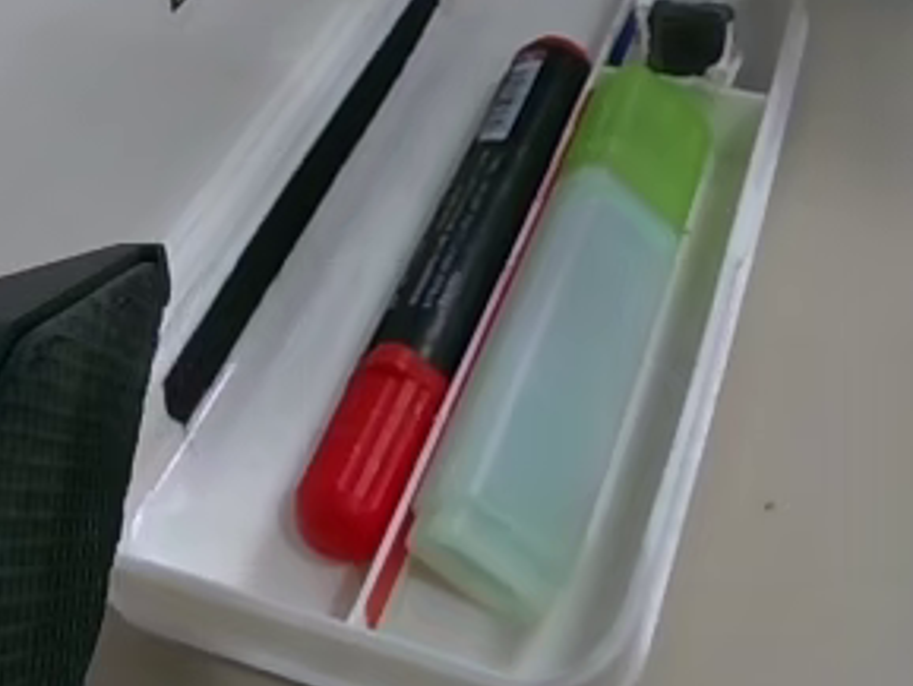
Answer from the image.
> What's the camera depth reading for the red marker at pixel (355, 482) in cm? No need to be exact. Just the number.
19
